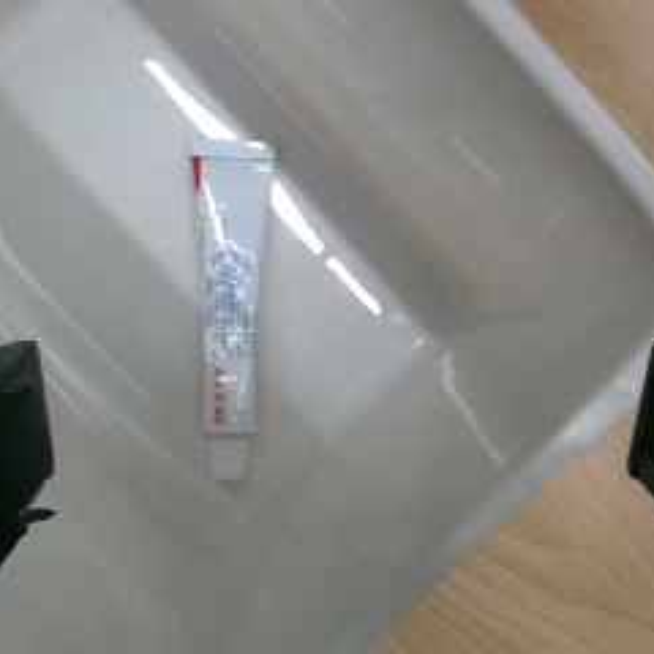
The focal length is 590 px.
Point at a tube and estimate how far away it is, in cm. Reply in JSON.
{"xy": [227, 301], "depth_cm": 24.3}
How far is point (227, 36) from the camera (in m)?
0.246
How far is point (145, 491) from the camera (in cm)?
24.5
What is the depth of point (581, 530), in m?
0.256
